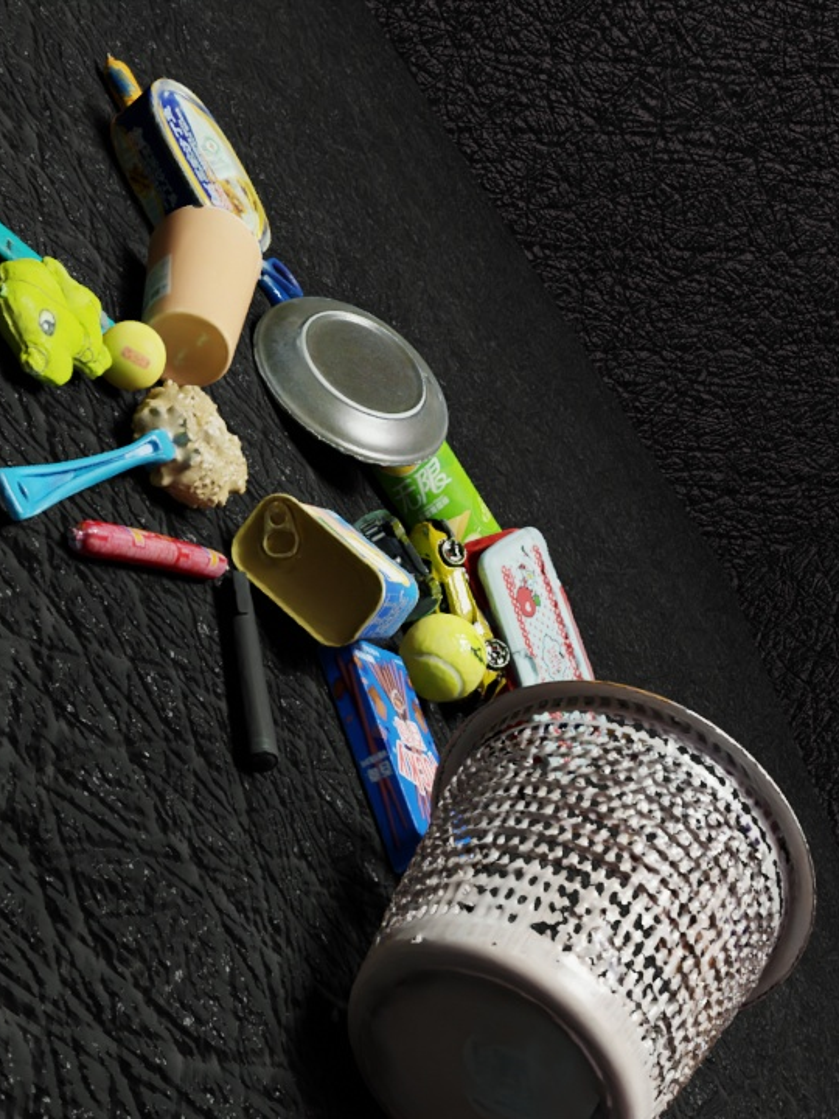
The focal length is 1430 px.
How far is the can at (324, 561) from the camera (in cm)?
89.7
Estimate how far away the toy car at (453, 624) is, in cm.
111.4
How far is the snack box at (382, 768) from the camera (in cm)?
92.5
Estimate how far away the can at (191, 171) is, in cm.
105.3
